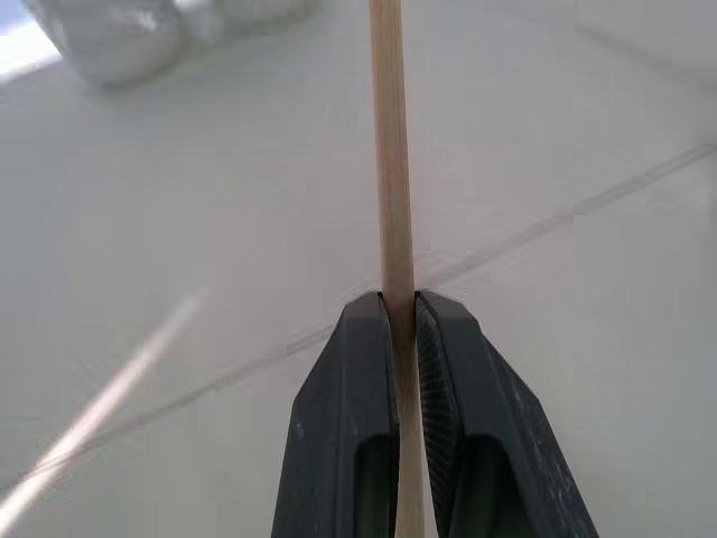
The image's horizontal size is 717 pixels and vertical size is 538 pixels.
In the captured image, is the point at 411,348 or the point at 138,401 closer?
the point at 411,348

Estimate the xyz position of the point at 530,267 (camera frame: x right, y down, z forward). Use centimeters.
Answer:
(7.6, -0.2, 19.7)

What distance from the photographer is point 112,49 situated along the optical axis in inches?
13.71

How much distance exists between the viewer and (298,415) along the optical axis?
6.5cm

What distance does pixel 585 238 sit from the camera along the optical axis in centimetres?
20.0

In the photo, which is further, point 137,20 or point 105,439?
point 137,20

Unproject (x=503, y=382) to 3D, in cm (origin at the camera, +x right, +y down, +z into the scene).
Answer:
(2.2, 1.7, 6.8)

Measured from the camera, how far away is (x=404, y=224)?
0.097m

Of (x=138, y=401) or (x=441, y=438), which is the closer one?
(x=441, y=438)

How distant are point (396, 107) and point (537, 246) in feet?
0.433

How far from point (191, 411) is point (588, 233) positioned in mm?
195

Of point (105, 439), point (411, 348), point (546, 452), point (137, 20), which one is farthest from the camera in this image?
point (137, 20)

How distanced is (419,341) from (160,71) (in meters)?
0.377

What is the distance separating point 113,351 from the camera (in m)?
0.220

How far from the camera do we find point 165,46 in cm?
36.2

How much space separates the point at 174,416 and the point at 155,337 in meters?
0.044

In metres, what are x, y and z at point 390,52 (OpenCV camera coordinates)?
(0.007, -0.047, 0.094)

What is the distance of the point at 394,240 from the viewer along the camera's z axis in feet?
0.316

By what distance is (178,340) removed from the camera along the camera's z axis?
0.215m

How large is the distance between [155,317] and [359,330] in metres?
0.183

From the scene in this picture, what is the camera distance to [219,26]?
37.8cm

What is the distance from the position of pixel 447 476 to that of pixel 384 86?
3.02 inches

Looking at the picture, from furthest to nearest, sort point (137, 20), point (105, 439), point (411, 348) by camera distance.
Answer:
point (137, 20), point (105, 439), point (411, 348)
